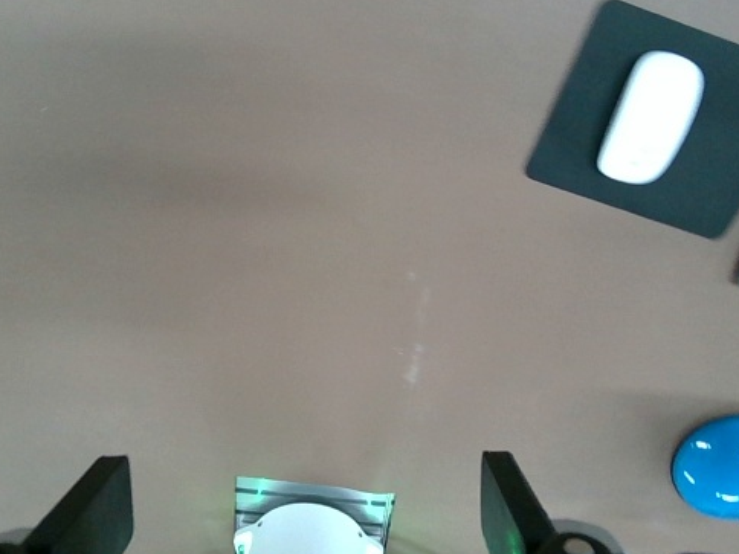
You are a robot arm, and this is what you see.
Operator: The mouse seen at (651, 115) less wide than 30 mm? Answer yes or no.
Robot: No.
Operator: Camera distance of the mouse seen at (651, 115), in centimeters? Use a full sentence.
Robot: The mouse seen at (651, 115) sits 48.7 cm from the camera.
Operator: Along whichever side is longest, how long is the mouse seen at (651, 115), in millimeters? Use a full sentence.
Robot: The physical length of the mouse seen at (651, 115) comes to roughly 111 mm.
